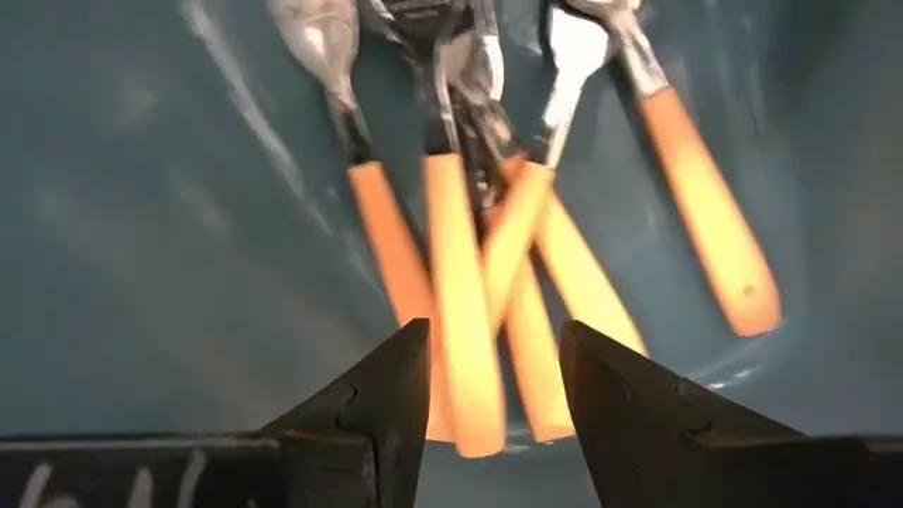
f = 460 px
### offset fingertips→the orange-handled utensils near (466, 282), gripper frame, all three axes
Measure in centimeters. Format: JSON Count right and up and forward as positive.
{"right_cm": -0.7, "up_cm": 0.1, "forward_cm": 3.2}

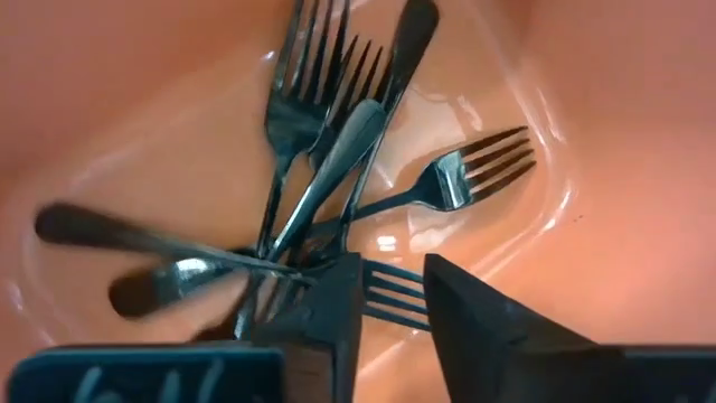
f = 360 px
### offset fingertips→the black forks near (335, 168), gripper frame, all three axes
Measure in centimeters. Format: JSON Use signs: + is right and up and forward.
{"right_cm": -2.2, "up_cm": 1.6, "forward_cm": 5.8}

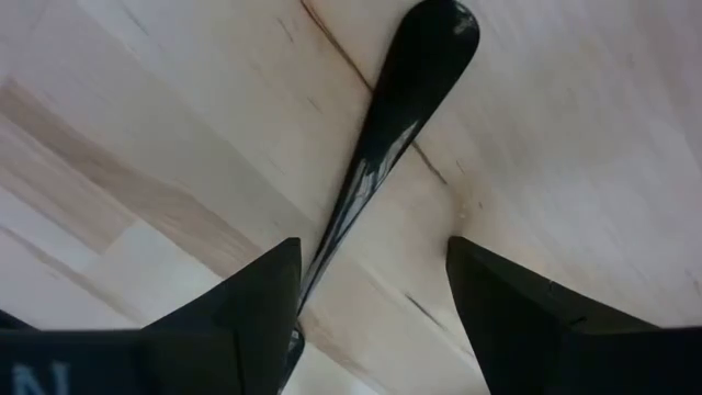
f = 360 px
### offset fingertips→the single black utensil near (396, 104), gripper frame, all three axes
Measure in centimeters. Format: JSON Positive means right and up and forward.
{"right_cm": 0.0, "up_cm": 4.6, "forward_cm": -1.4}

